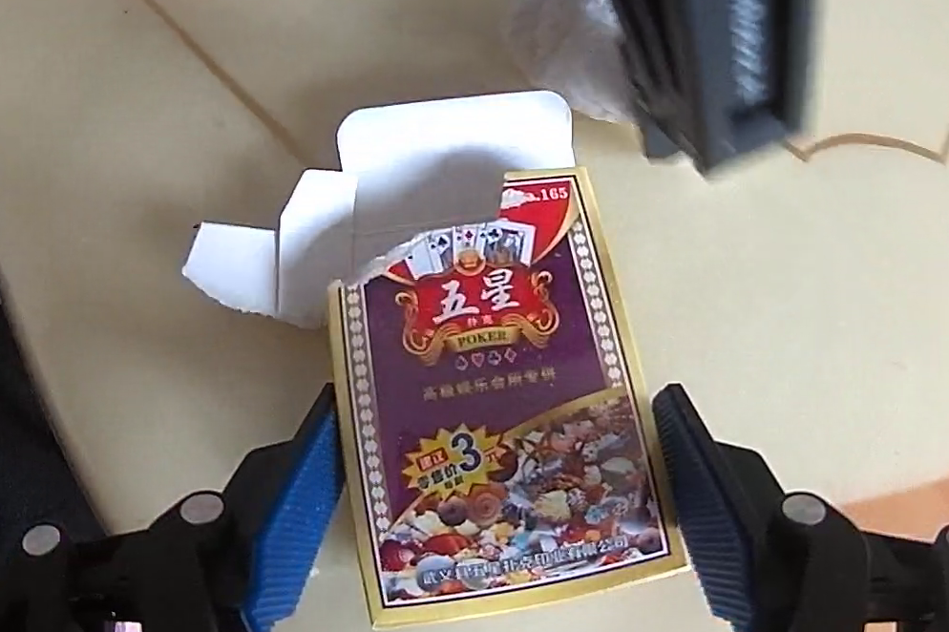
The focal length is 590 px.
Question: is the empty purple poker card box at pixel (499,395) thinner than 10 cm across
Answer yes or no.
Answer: Yes.

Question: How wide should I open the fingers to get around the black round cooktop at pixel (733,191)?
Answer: This photo doesn't show any black round cooktop.

